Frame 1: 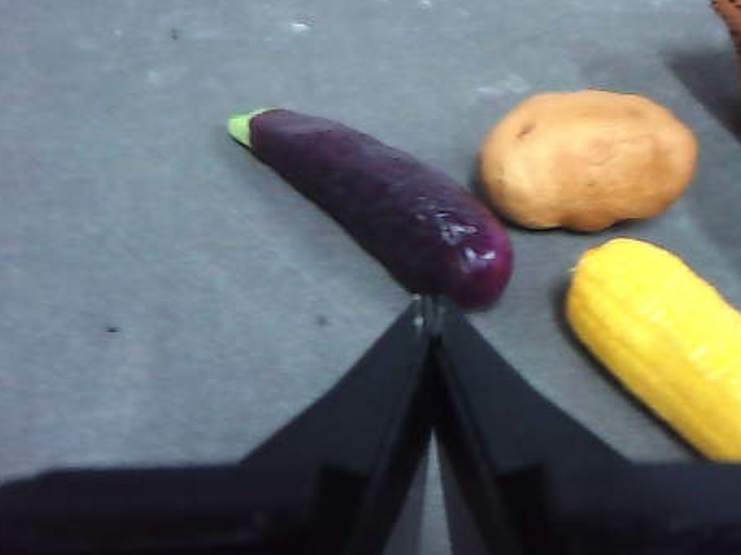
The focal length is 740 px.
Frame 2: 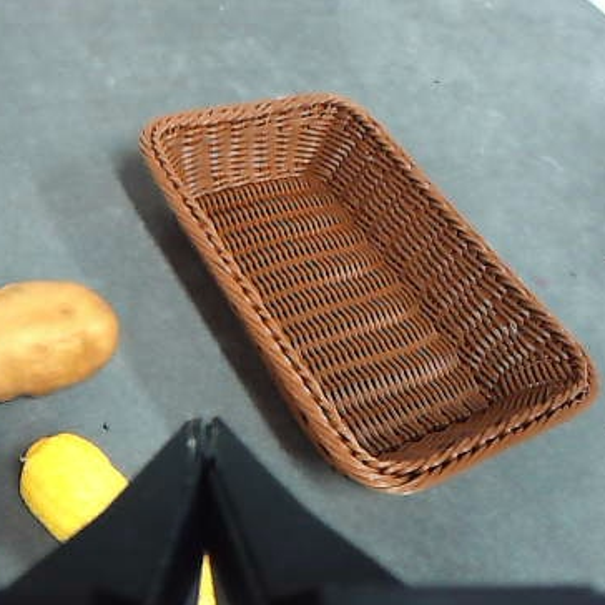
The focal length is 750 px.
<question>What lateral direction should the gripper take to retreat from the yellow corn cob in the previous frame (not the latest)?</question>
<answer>Left</answer>
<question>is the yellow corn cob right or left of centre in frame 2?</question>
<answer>Left</answer>
